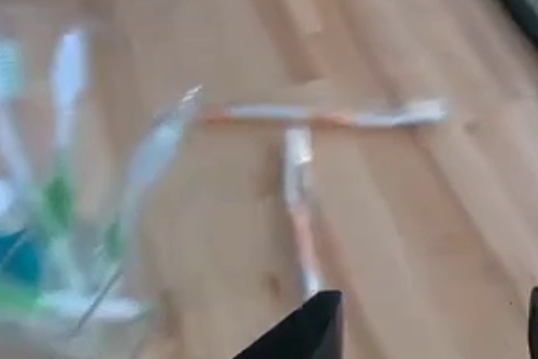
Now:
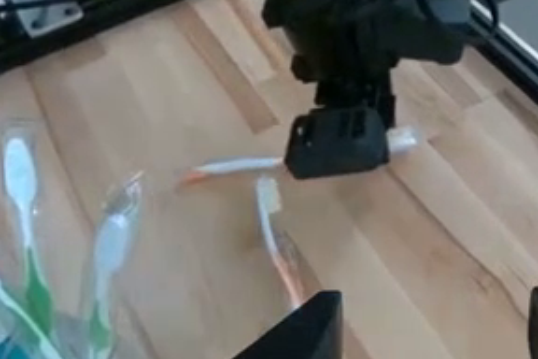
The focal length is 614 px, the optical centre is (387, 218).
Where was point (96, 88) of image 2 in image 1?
[144, 6]
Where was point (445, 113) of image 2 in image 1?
[486, 102]
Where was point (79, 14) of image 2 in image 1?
out of view
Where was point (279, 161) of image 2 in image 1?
[314, 116]
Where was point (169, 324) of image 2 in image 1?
[176, 252]
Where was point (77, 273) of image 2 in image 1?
[95, 184]
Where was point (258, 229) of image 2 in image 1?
[279, 177]
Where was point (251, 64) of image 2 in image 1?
[303, 15]
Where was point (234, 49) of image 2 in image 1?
out of view
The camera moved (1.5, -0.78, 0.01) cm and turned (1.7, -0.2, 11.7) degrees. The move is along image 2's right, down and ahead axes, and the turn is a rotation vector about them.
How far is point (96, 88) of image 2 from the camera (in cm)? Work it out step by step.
In image 1: (144, 6)
Lens distortion: small
Without the rotation = (144, 6) rotated by (-1.7, 0.2, -11.7) degrees = (113, 79)
Shift in x = 113 - 96 = 17 px
Pixels from centre = 113 - 387 = -274 px
Depth = (focal length * move right - pixels from centre * move ahead) / shift = (614 * 1.5 - (-274) * 0.01) / 17 = (921 - (-2.74)) / 17 = 923.74 / 17 = 54.3 cm
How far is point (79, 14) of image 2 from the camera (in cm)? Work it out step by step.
In image 1: out of view, so can't triangulate
Depth by eye: about 55.8 cm
